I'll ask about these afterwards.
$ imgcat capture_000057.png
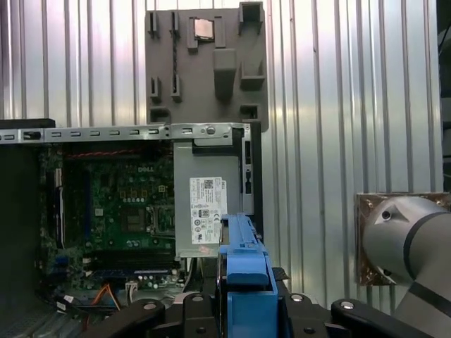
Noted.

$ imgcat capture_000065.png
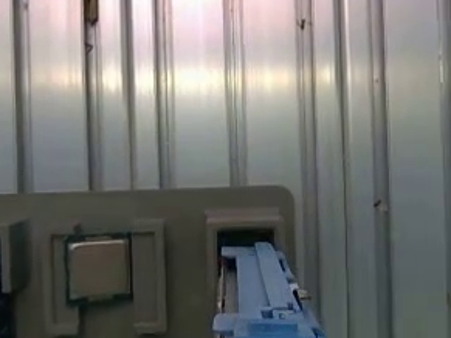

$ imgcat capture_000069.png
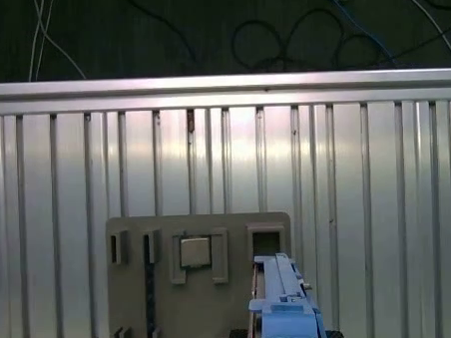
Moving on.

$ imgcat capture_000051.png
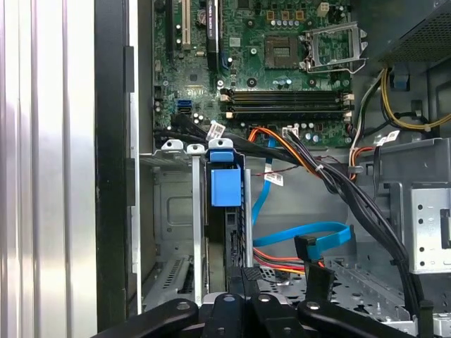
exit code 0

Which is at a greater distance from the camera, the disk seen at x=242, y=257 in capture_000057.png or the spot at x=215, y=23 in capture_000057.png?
the spot at x=215, y=23 in capture_000057.png
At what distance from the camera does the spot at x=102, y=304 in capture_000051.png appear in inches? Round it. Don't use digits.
seven inches
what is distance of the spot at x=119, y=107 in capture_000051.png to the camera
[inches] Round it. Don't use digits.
seven inches
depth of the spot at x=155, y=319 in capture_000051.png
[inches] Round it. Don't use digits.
four inches
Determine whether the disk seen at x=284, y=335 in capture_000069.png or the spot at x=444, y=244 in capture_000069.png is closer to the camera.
the disk seen at x=284, y=335 in capture_000069.png
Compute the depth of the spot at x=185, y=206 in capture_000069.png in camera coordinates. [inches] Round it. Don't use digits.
eighteen inches
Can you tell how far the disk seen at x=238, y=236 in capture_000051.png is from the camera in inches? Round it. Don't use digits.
eight inches
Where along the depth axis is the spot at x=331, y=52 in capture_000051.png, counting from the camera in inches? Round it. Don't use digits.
fourteen inches
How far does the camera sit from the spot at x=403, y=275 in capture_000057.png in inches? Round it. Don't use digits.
sixteen inches
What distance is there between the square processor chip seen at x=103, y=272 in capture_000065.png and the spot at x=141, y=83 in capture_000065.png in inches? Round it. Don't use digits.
four inches
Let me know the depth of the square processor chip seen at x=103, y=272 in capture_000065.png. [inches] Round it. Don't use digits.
thirteen inches
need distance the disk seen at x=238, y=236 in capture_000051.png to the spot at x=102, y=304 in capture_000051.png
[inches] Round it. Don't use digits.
four inches
